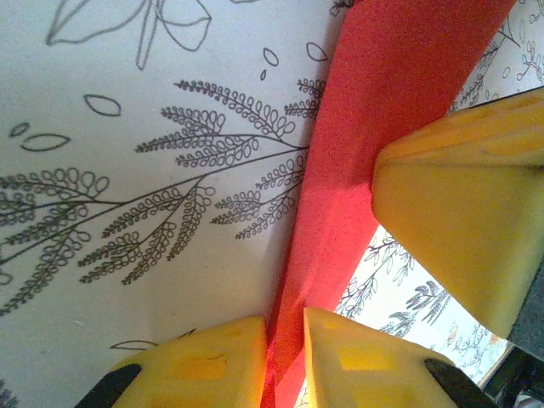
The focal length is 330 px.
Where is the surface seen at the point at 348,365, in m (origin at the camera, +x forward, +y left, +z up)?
(0.072, -0.016, -0.035)

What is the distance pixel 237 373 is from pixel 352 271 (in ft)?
0.184

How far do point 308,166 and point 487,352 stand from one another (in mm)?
278

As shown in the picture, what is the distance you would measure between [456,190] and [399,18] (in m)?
0.049

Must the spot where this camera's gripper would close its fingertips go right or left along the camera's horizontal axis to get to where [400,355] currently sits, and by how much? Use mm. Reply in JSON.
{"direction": "right", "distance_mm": 23}

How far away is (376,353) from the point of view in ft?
0.229

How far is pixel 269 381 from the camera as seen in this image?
0.318 ft

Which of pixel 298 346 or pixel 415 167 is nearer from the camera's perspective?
pixel 415 167

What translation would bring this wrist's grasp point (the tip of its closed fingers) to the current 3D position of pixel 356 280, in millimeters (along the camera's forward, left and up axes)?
(21, -27, 8)

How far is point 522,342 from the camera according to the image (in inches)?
2.41

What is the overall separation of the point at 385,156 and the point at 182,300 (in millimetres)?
63

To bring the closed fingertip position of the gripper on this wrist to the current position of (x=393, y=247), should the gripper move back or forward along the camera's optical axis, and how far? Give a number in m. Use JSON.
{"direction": "forward", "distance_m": 0.031}

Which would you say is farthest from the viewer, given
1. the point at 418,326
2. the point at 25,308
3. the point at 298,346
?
the point at 418,326

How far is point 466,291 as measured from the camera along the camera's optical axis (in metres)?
0.065

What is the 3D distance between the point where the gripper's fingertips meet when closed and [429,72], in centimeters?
8.5

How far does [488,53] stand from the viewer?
0.126 m

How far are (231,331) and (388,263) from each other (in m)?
0.071

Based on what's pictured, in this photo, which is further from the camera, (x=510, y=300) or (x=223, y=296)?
(x=223, y=296)

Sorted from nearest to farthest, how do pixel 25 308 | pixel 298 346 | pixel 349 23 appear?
pixel 25 308 < pixel 349 23 < pixel 298 346

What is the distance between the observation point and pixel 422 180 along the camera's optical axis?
0.231 ft

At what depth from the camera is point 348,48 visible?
7.8cm

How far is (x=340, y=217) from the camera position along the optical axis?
0.307 ft

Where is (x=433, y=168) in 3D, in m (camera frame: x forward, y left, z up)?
(0.067, -0.033, 0.007)

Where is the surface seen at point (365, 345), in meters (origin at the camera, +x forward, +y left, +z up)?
(0.070, -0.019, -0.030)

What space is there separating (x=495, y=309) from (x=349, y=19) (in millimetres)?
68

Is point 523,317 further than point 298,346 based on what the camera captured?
No

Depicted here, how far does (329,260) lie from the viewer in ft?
0.318
